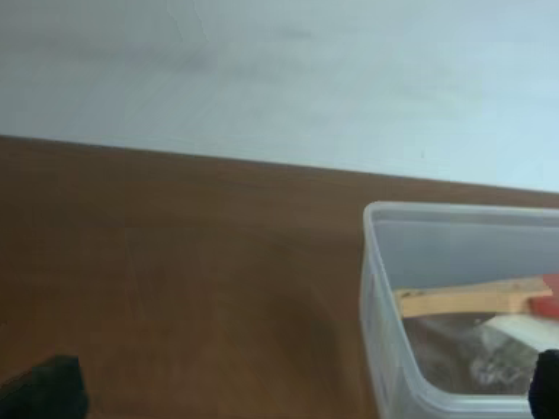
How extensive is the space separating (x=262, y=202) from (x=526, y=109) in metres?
0.353

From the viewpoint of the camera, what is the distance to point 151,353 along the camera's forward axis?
0.357 metres

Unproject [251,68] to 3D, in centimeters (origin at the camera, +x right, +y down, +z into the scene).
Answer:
(-3.3, -17.5, 59.0)

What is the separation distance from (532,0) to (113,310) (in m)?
0.541

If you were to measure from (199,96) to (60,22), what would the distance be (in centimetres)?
18.5

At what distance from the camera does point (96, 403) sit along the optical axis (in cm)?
31.8

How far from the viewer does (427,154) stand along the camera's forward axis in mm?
621

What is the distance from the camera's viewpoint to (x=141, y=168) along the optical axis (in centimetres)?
60.6

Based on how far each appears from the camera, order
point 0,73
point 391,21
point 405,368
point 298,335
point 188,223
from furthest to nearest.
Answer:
point 0,73, point 391,21, point 188,223, point 298,335, point 405,368

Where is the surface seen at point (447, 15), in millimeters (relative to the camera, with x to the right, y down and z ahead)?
(195, -225, 531)

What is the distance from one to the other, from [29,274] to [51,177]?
0.184 m

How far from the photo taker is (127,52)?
1.960ft

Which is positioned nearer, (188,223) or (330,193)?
(188,223)

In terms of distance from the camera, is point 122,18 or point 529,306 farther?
point 122,18

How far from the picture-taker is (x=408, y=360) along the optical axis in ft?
0.784

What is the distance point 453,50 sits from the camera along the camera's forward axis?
0.550m

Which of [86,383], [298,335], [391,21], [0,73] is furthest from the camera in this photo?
[0,73]

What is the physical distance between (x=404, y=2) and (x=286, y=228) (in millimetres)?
292

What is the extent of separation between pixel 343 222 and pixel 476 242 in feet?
0.564

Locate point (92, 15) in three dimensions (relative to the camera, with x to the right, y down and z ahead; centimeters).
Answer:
(-22.4, -23.3, 58.0)

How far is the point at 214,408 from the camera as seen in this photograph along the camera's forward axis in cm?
31.9

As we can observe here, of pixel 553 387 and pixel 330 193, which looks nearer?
pixel 553 387

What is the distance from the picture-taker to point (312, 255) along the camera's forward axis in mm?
471
